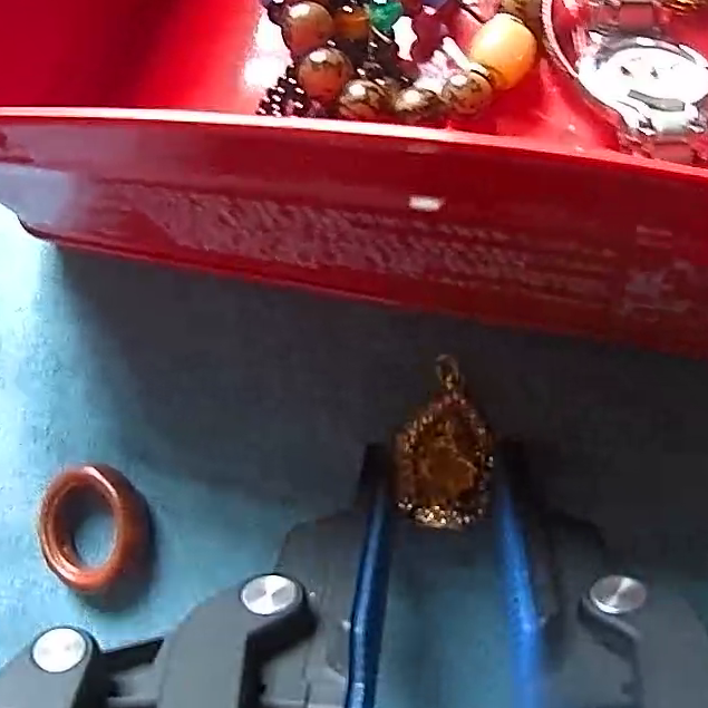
To be horizontally centred in the wrist-camera photo, does the silver watch need to move right or left?
left
To place the silver watch at the small gold pendant, would a person move it down or up in the picture?
down
In image coordinates, must the small gold pendant move up or down to reach the red box seen at [552, 251]?
up
Is the small gold pendant positioned on the right or on the left of the red box seen at [552, 251], as seen in the image?
left
In the robot's view, is the small gold pendant narrower than 37 millimeters? True or false?
true
